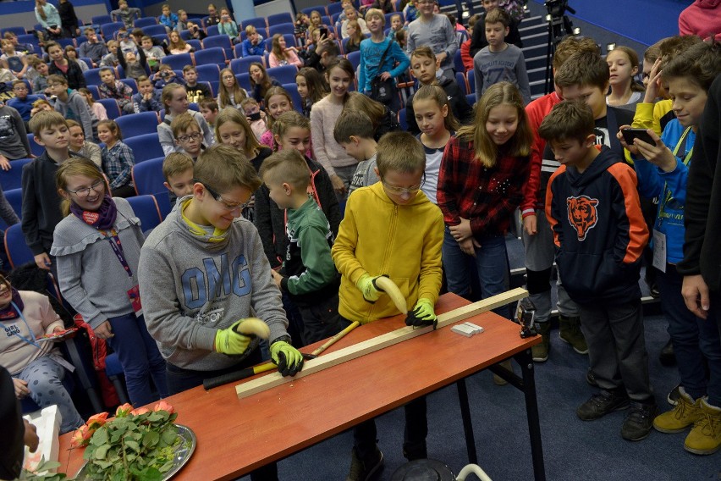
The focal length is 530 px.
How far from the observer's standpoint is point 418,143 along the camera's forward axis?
217 centimetres

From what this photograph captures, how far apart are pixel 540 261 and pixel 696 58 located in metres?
1.33

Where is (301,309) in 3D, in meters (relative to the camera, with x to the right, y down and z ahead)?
(-0.30, 0.35, 2.68)

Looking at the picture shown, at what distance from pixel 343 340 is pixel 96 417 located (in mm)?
873

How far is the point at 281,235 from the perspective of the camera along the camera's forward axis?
2.89 m

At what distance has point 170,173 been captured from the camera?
338cm

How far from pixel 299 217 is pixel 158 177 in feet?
8.18

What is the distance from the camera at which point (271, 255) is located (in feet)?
9.75

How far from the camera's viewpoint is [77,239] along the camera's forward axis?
2.71 meters

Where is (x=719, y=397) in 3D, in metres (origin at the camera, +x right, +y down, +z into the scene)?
(1.53, 0.67, 2.25)

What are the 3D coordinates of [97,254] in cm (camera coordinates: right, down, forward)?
(-137, 7, 276)

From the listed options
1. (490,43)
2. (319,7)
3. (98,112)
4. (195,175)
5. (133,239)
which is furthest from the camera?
(319,7)

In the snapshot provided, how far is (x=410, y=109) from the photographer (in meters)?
4.28

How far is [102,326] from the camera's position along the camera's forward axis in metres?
2.78

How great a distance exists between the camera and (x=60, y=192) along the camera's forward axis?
2.73 metres

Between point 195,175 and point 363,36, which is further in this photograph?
point 363,36

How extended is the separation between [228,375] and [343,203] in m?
2.29

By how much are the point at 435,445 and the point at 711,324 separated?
1332mm

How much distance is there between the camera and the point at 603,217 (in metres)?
2.27

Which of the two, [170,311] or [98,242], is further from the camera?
[98,242]

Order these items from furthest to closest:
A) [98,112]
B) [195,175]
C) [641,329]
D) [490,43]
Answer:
[98,112] → [490,43] → [641,329] → [195,175]

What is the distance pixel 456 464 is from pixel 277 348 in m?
1.15

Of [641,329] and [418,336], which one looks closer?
[418,336]
